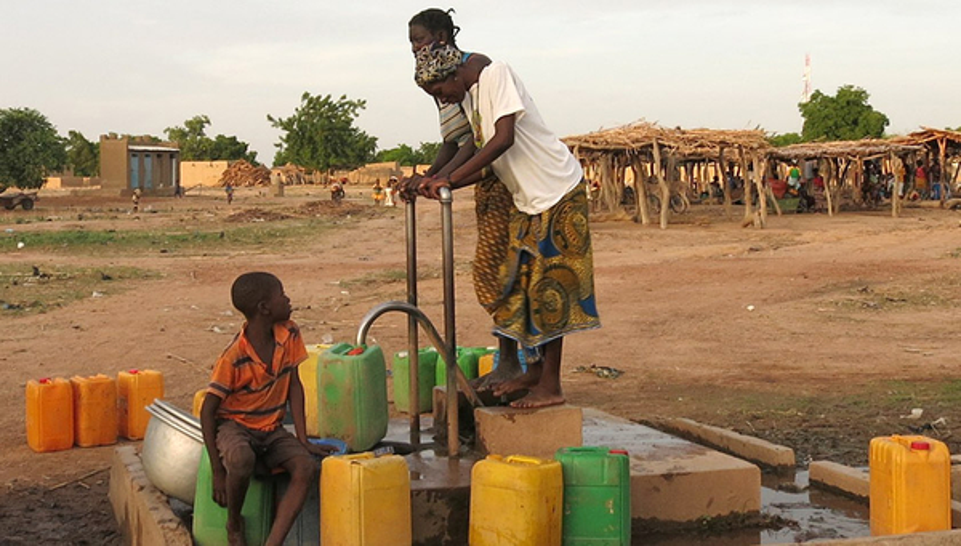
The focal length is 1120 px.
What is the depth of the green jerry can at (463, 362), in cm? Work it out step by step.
Edges: (435, 366), (478, 366)
Physical size ≈ 21.1 cm
Size in the image = 478 - 435 = 43 px
Depth = focal length × physical size / size in the image = 1120 × 21.1 / 43 = 549.6 cm
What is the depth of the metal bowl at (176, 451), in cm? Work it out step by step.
Edges: (177, 407), (167, 495)
Physical size ≈ 31.4 cm
Size in the image = √((177 - 167)² + (495 - 407)²) = 89 px
Depth = focal length × physical size / size in the image = 1120 × 31.4 / 89 = 395.1 cm
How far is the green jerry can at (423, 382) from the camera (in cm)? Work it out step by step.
Edges: (422, 348), (422, 413)
Physical size ≈ 32.6 cm
Size in the image = 413 - 348 = 65 px
Depth = focal length × physical size / size in the image = 1120 × 32.6 / 65 = 561.7 cm
